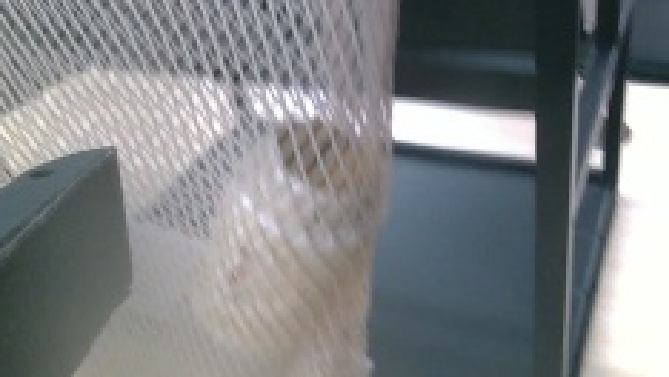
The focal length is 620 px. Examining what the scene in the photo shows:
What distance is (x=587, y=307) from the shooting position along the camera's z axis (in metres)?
0.314

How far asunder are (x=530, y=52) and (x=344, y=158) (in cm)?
6.1

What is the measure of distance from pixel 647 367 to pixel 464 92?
0.195 metres

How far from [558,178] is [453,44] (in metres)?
0.051

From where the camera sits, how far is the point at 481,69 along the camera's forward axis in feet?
0.585

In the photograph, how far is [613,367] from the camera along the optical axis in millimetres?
300

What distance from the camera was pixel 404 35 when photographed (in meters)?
0.184

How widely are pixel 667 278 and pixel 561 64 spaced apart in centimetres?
22.7

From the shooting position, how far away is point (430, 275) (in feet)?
1.162

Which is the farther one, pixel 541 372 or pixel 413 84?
pixel 541 372

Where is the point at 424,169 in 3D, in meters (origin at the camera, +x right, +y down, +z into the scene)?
(0.064, -0.014, 0.436)

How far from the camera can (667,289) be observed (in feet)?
1.080

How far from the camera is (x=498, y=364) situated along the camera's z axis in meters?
0.301

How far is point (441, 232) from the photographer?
381mm

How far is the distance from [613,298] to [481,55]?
8.38 inches

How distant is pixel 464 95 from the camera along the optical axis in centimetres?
18.5

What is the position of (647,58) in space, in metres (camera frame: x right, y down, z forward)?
(0.515, -0.213, 0.978)

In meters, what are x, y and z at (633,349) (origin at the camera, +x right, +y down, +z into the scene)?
(0.147, 0.079, 0.306)

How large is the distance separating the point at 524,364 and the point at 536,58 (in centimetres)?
18.2
